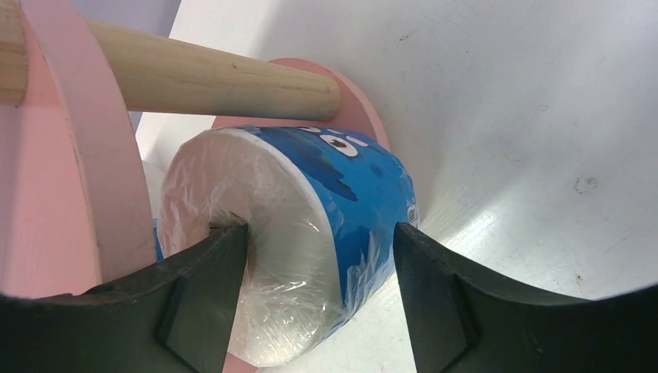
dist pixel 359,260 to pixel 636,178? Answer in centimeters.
About 15.2 cm apart.

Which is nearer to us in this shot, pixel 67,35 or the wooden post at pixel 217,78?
Pixel 67,35 is the nearer one.

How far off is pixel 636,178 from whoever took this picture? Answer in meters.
Depth: 0.168 m.

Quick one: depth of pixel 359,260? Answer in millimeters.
Maybe 131 mm.

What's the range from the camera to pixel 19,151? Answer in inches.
Maybe 4.1 in.

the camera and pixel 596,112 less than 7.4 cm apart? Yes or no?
No

